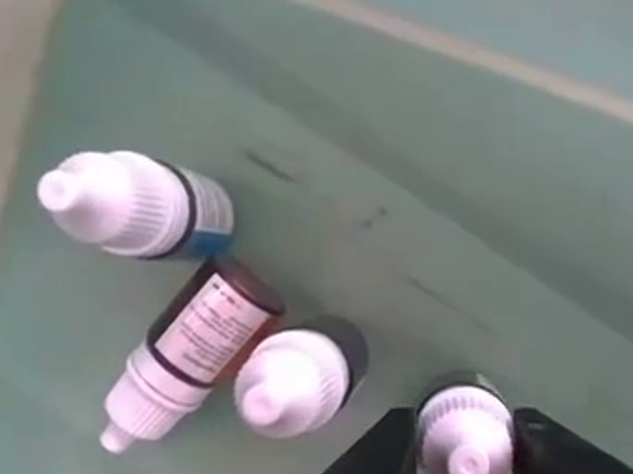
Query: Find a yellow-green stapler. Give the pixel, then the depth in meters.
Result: Not in this picture.
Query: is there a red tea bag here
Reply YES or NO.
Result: NO.
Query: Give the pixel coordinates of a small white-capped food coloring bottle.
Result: column 462, row 433
